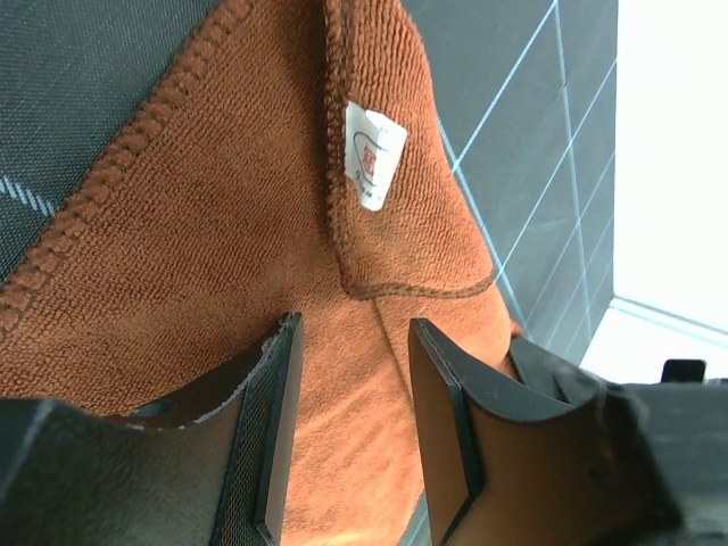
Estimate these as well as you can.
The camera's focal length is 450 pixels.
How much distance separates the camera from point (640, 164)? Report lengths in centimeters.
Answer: Approximately 42.4 centimeters.
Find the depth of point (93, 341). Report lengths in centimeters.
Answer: 10.4 centimeters from the camera.
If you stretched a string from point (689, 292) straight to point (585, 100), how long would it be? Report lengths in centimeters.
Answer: Around 43.3 centimeters.
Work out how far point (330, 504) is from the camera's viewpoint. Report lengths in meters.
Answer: I'd estimate 0.215 meters.
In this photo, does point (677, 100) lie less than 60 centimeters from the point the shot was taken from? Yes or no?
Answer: yes
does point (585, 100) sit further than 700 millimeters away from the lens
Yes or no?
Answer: no
